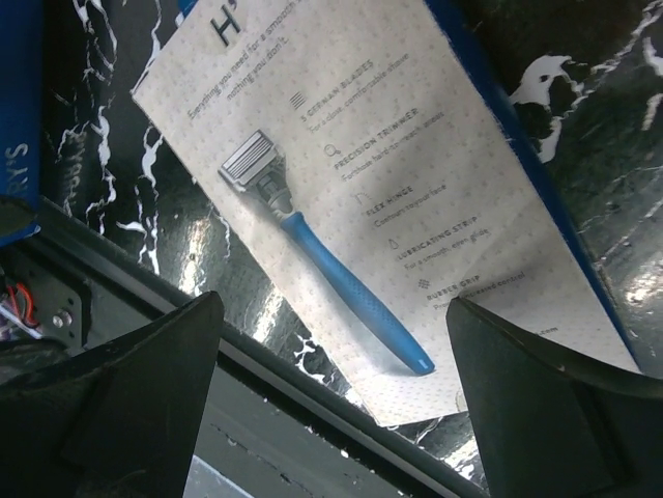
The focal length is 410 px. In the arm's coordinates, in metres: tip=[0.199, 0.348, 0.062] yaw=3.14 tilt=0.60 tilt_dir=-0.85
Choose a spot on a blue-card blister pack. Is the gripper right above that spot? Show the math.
Blue-card blister pack: pixel (22, 139)
Where the gripper would land: (345, 288)
Error right in the picture: about -0.212 m
Error up in the picture: about 0.045 m
Picture right, in the arm's axes = (cos(yaw), sin(yaw)) = (cos(3.14), sin(3.14)) = (-1.000, 0.002)
Picture up, in the arm's axes = (-sin(yaw), cos(yaw)) = (-0.002, -1.000)
Move = error right * picture right + error up * picture up = -0.212 * (-1.000, 0.002) + 0.045 * (-0.002, -1.000) = (0.212, -0.045) m
New position = tip + move = (0.199, 0.348) + (0.212, -0.045) = (0.411, 0.303) m
Distance to move = sqrt(0.212^2 + (-0.045)^2) = 0.217 m
Lined up (within 0.02 m)? 0.217 >= 0.02, so no
